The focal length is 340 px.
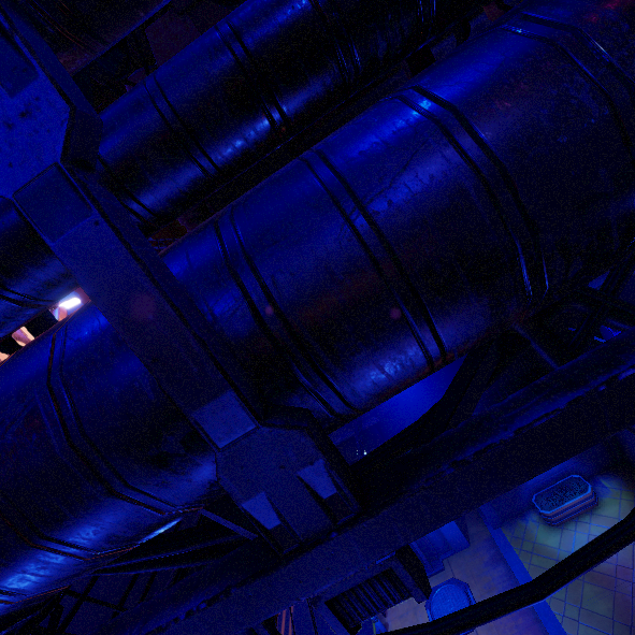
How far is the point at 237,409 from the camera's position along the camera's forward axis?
112 centimetres

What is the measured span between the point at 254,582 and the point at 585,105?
2.10 metres

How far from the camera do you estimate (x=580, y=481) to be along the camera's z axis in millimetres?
14207

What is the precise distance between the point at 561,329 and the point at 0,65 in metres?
18.8

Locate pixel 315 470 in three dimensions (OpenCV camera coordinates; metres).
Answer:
(-0.01, 0.54, 1.22)

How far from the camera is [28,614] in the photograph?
2149 millimetres

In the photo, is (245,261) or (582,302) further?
(582,302)

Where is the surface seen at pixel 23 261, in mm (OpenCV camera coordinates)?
(-1738, -333, 2057)

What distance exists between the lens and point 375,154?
4.44ft

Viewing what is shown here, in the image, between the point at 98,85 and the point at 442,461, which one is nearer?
the point at 442,461

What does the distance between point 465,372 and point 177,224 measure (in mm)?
78080

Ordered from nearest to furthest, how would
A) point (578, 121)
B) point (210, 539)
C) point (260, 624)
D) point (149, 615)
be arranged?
1. point (578, 121)
2. point (149, 615)
3. point (210, 539)
4. point (260, 624)

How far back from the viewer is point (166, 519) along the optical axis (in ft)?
5.91

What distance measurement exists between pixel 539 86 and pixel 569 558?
3.17 meters

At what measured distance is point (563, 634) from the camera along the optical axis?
11252mm

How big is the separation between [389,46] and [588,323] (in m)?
2.23

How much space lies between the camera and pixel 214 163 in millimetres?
2030

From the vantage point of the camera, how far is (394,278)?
131 cm

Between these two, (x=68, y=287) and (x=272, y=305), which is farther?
(x=68, y=287)

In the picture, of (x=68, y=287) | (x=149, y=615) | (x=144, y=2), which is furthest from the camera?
(x=68, y=287)

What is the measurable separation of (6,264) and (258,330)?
1768 millimetres

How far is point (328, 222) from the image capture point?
4.40 feet

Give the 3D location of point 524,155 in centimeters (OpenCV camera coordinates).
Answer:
(74, -58, 121)
